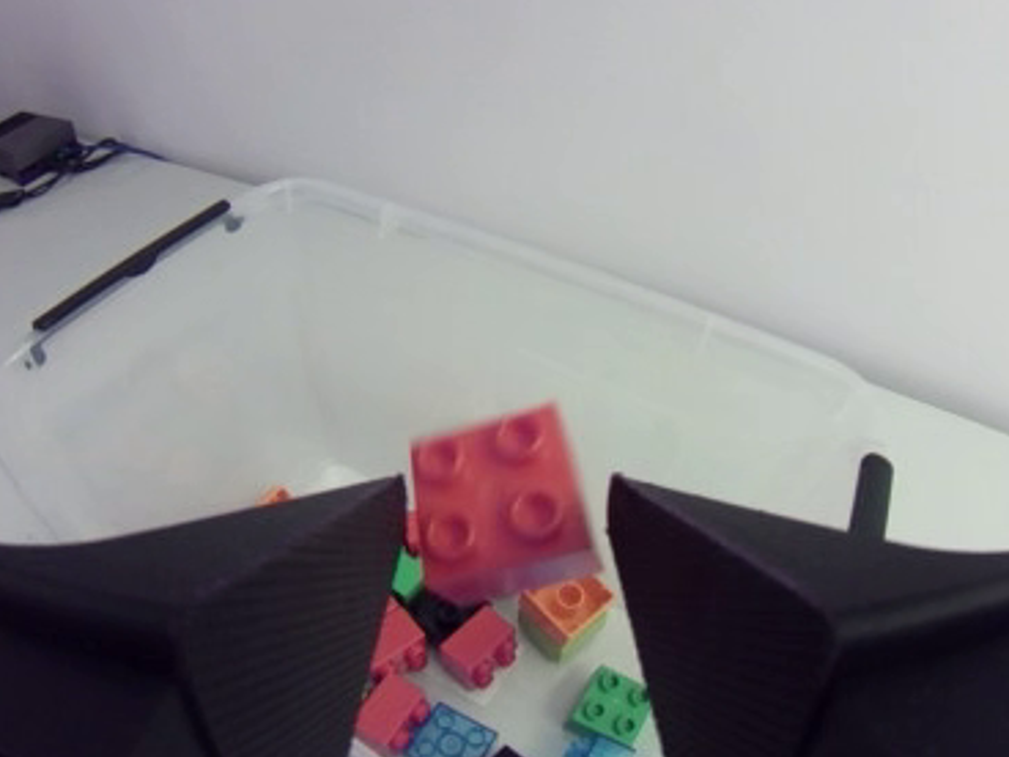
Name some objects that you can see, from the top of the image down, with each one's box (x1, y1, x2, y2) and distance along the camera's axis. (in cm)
- orange toy brick: [518, 576, 614, 661]; 25.9 cm
- green toy brick: [568, 666, 650, 746]; 24.1 cm

